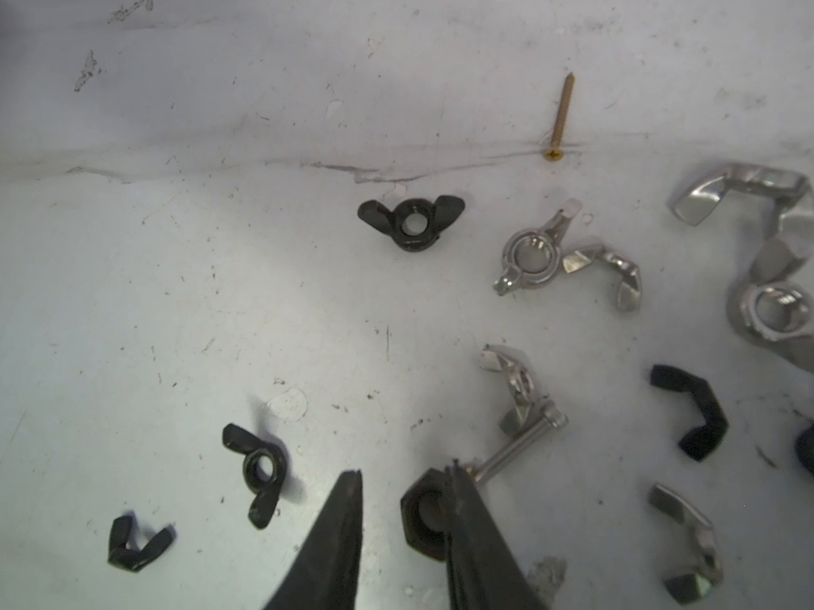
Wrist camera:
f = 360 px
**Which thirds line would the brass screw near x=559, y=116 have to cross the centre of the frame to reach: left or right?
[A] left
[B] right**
[A] left

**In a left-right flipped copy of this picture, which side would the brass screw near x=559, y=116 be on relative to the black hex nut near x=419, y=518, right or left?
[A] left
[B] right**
[A] left

